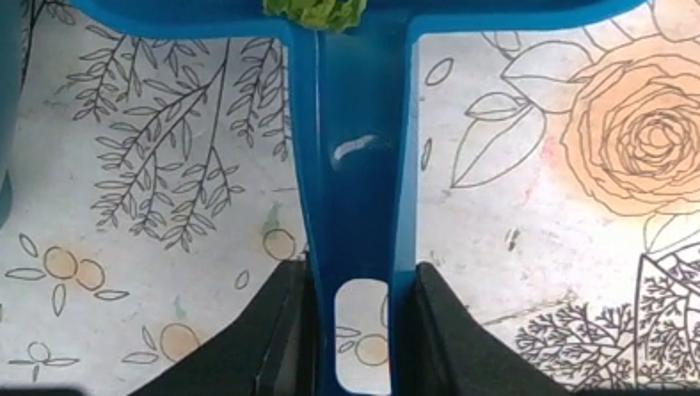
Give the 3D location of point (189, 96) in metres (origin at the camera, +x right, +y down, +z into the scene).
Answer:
(-0.036, -0.023, 0.170)

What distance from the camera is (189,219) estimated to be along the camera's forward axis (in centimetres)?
18.5

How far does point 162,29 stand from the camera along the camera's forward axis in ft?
0.407

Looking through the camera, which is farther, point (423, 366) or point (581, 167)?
point (581, 167)

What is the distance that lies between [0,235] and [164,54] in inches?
2.73

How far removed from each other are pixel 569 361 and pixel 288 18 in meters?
0.114

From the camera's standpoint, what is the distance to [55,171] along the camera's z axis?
18.5cm

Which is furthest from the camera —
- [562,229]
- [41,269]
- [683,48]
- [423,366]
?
[41,269]

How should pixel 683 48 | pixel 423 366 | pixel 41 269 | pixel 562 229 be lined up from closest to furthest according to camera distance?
pixel 423 366
pixel 683 48
pixel 562 229
pixel 41 269

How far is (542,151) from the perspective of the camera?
163mm

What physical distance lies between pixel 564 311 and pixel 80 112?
121mm

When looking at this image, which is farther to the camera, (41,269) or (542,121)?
(41,269)

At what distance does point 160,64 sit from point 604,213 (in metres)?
0.103

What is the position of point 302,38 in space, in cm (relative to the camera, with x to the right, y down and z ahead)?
(-0.7, -2.5, 12.1)

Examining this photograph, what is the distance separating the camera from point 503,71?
0.512 ft

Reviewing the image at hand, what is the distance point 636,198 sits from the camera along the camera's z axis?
164 mm

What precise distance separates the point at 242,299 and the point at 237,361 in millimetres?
101

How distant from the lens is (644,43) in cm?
14.9

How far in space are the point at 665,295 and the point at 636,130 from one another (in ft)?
0.137

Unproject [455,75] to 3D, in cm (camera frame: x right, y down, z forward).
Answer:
(2.2, -2.6, 15.8)

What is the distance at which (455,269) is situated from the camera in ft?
0.588

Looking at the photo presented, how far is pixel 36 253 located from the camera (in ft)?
0.646

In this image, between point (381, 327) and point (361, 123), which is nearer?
point (361, 123)
